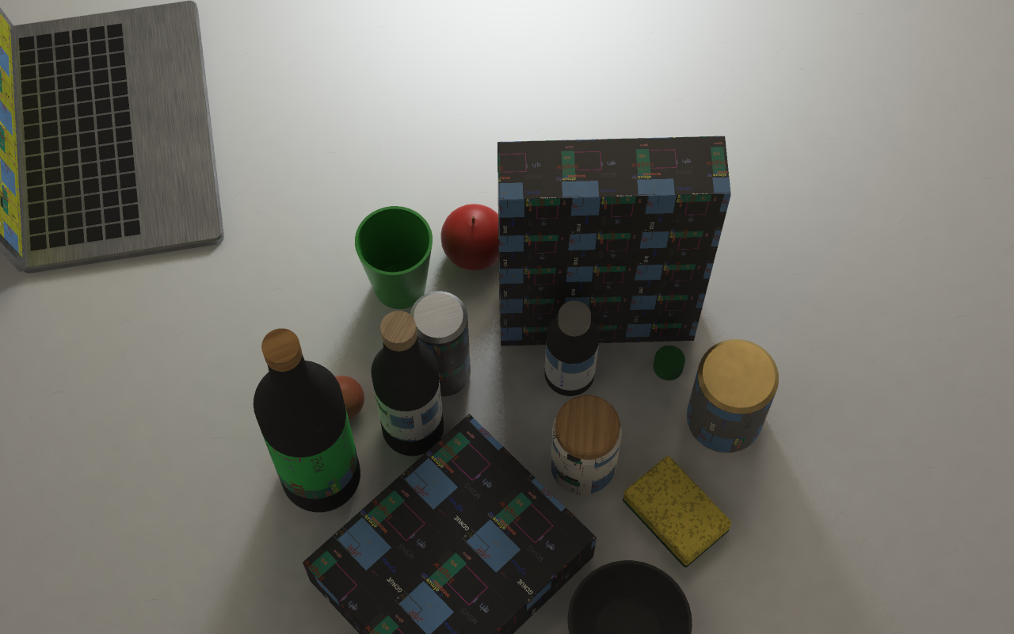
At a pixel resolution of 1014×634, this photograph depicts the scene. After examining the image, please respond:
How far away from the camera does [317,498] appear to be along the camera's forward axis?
1.483 m

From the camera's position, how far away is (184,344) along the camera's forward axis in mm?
1594

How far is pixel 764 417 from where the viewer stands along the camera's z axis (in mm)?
1493

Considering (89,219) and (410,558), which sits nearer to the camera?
(410,558)

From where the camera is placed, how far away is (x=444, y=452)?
1479mm

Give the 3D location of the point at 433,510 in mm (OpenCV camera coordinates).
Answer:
(-67, 176, 1455)

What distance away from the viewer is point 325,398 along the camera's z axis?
134.1 centimetres

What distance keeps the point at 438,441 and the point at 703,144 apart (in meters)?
0.372

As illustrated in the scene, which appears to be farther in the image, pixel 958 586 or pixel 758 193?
pixel 758 193

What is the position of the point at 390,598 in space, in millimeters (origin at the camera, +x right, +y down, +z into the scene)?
(-104, 250, 1420)

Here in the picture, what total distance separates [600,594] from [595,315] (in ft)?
0.866

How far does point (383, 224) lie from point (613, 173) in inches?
12.24

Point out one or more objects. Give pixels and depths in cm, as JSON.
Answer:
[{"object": "can", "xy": [732, 395], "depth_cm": 145.1}]

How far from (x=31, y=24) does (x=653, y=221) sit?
30.78 inches

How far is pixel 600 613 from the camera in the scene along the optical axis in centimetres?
147.3

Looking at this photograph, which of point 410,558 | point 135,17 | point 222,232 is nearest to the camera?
point 410,558

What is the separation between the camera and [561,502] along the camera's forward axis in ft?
4.997

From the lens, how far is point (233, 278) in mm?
1625
